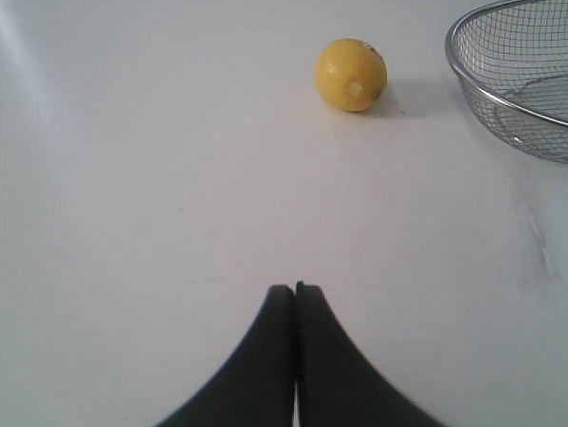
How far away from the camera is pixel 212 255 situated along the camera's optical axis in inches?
11.84

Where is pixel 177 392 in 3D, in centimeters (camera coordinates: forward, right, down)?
(23.9, -5.3, 8.9)

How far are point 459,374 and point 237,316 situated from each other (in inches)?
4.73

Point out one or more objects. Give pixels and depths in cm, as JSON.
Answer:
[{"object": "lemon", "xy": [351, 75], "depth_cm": 35.8}]

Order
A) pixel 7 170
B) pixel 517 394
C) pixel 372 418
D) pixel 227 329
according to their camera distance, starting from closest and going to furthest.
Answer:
pixel 372 418 → pixel 517 394 → pixel 227 329 → pixel 7 170

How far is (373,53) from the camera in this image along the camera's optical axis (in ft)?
1.21

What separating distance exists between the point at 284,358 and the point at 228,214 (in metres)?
0.25

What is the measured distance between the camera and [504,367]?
0.790 feet

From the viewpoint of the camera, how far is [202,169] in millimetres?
362

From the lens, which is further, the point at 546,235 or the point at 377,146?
the point at 377,146

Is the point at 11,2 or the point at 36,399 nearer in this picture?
the point at 36,399

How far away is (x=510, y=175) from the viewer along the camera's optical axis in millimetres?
344

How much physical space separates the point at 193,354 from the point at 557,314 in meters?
0.20

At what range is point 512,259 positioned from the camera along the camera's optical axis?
29.0 cm

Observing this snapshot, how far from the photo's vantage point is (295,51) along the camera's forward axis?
19.17 inches

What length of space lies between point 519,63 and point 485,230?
203 mm

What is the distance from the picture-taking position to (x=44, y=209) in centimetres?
33.7

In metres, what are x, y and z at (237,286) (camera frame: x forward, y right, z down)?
(0.283, -0.028, 0.044)
